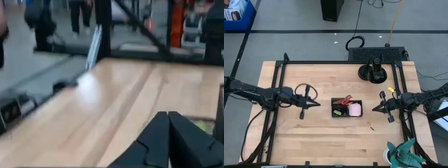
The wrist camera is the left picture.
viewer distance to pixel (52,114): 48.3 centimeters
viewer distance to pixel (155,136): 7.6 centimeters
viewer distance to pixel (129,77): 64.1 centimeters
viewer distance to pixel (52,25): 84.1 centimeters
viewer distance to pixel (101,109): 48.9 centimeters
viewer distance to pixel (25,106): 48.5 centimeters
